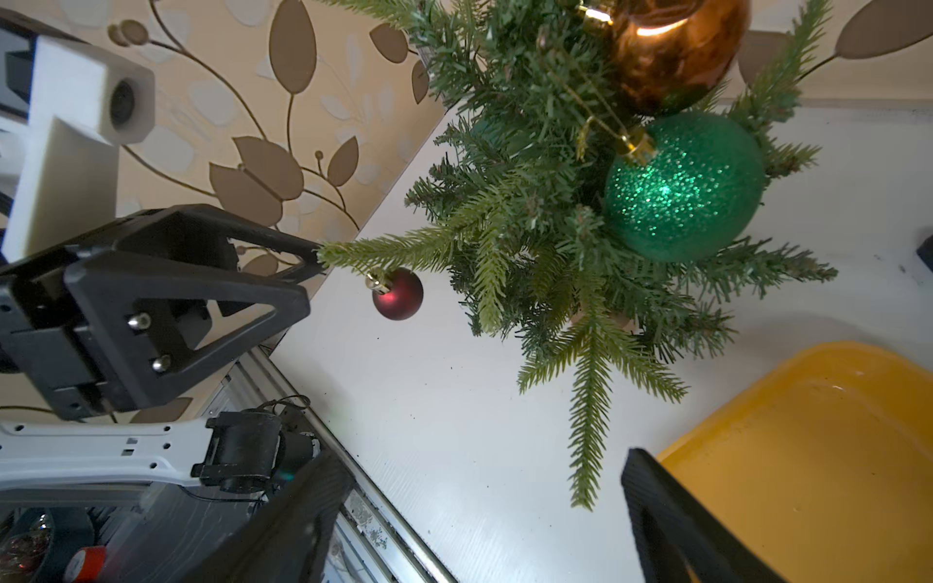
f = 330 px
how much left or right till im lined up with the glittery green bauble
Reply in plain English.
For the fingers to line up with the glittery green bauble, the hand should shift 76mm to the right.
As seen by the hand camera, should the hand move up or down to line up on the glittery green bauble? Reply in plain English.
In this camera frame, the fingers aim at the glittery green bauble once they move up.
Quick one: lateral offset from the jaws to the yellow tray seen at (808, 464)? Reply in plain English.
To line the gripper up with the yellow tray, it needs to move 295mm to the right.
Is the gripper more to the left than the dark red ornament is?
No
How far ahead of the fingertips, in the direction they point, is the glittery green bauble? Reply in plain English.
Moving straight along its axis, the tool tip reaches the level of the glittery green bauble after 60mm.
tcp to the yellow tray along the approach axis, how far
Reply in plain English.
In the gripper's forward direction, the gap from the tips to the yellow tray measures 132mm.
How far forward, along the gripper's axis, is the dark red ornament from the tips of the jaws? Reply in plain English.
In the pointing direction, the distance still to close between the jaws and the dark red ornament is 81mm.
